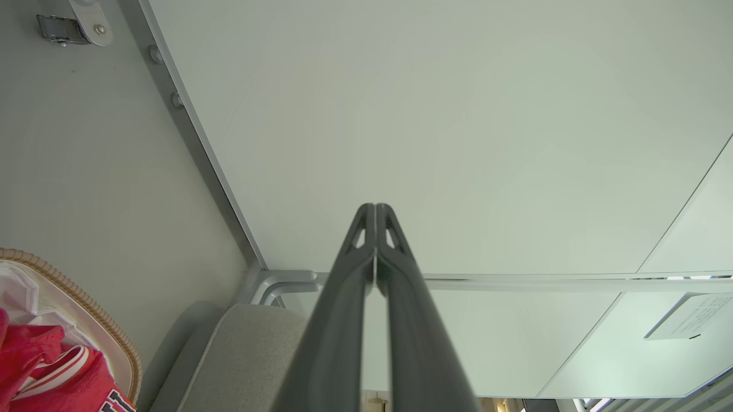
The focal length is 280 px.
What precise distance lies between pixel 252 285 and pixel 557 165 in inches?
37.68

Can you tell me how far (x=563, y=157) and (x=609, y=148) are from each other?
87 mm

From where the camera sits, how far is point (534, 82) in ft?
1.619

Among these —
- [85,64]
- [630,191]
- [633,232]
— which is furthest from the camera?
[633,232]

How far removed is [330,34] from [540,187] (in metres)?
0.546

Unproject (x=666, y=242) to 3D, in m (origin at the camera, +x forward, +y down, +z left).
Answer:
(0.697, 0.124, -0.782)

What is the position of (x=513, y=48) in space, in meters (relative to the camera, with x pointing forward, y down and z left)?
(0.464, -0.248, -0.245)

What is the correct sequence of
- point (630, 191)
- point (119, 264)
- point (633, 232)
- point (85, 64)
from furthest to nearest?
1. point (633, 232)
2. point (630, 191)
3. point (119, 264)
4. point (85, 64)

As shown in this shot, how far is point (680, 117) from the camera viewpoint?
1.642ft

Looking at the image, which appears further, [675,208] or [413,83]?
[675,208]

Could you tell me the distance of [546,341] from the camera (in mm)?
1035

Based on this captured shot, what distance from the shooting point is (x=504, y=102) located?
0.520 metres

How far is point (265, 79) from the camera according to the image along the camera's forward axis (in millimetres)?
531

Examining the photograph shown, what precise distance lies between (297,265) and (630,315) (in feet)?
3.654

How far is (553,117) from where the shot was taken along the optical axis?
52.9 cm

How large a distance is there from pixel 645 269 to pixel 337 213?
0.885m

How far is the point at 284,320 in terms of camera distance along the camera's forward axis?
62.4cm

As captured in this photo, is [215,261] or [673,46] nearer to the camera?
[673,46]

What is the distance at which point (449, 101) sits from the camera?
20.89 inches

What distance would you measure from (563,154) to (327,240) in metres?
0.606

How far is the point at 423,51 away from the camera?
48.1 centimetres

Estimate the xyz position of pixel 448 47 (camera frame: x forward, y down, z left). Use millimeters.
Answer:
(473, -254, -138)

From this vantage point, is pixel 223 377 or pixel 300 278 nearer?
pixel 223 377
